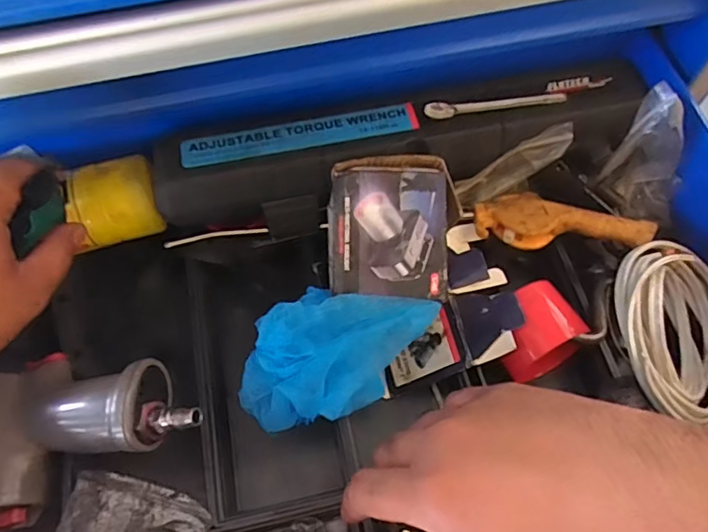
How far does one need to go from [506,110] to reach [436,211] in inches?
4.93

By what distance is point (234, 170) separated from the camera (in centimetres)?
38.8

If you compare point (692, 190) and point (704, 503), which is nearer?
point (704, 503)

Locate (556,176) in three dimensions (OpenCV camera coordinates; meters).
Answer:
(0.161, -0.071, 0.420)

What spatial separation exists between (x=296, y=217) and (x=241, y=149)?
0.066 m

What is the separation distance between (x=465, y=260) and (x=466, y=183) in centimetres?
6.1

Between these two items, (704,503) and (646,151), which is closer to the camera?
(704,503)

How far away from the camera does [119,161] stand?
399mm

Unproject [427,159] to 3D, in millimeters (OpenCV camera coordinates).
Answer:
(49, -70, 350)

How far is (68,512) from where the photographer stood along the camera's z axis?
34.5cm

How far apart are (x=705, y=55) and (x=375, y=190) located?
26.6 centimetres

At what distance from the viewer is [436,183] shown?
1.110 feet

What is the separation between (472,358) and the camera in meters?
0.372

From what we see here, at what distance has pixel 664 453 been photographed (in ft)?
0.625

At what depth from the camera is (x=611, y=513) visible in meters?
0.186

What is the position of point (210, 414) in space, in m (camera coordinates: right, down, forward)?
(-0.102, 0.104, 0.374)

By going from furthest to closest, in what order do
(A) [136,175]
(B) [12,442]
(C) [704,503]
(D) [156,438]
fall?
(A) [136,175], (B) [12,442], (D) [156,438], (C) [704,503]

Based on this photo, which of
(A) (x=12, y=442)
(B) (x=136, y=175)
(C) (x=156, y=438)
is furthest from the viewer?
(B) (x=136, y=175)

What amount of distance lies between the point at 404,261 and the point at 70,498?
0.268 m

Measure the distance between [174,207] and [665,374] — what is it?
346 mm

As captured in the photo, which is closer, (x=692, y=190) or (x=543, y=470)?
(x=543, y=470)

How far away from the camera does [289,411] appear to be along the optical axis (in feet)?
1.078

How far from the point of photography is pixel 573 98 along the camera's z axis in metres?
0.412
